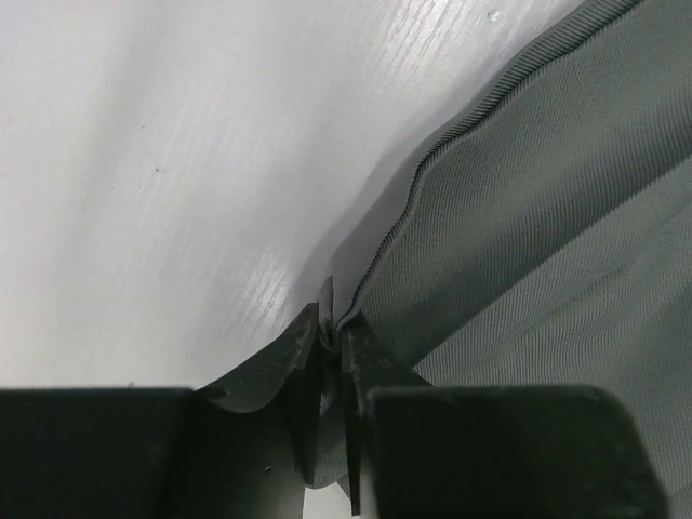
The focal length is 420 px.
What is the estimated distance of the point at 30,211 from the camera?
0.462 ft

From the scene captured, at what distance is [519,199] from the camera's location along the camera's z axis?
0.12m

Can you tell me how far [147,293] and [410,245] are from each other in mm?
93

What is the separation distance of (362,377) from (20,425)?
0.06 m

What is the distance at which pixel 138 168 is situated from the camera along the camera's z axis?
0.14m

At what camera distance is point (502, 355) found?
0.14 meters

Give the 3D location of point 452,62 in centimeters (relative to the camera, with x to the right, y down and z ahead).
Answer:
(3.0, -6.0, 12.3)

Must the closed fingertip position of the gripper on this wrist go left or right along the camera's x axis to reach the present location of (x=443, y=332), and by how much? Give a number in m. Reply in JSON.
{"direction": "right", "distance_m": 0.036}

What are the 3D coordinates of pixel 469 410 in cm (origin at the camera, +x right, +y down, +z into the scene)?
(0.9, 1.1, 3.3)

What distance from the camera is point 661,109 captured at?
4.39 inches

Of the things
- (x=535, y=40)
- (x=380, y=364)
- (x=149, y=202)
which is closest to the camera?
(x=380, y=364)

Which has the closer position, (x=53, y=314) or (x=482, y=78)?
(x=482, y=78)

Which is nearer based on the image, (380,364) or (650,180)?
(380,364)

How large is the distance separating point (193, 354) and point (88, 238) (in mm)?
54

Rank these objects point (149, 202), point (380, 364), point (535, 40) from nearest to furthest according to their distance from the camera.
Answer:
point (380, 364)
point (535, 40)
point (149, 202)

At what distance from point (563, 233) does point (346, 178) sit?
2.64 inches

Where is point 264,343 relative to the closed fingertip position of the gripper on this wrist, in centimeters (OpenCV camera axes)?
(-2.4, 1.2, 0.2)

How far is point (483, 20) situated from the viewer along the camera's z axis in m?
0.12

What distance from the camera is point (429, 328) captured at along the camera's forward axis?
135 millimetres

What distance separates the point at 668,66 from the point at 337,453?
0.476 ft

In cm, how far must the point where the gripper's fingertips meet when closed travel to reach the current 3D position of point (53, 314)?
10.1

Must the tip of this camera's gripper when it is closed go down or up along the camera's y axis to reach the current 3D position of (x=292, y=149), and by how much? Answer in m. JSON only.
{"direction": "up", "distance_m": 0.052}

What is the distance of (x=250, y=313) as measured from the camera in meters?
0.15

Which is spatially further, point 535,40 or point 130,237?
point 130,237

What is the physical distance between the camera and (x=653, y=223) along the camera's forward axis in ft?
0.40

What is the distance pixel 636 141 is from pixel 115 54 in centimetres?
15.2

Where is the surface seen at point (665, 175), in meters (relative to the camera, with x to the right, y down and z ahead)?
(0.087, -0.025, 0.115)
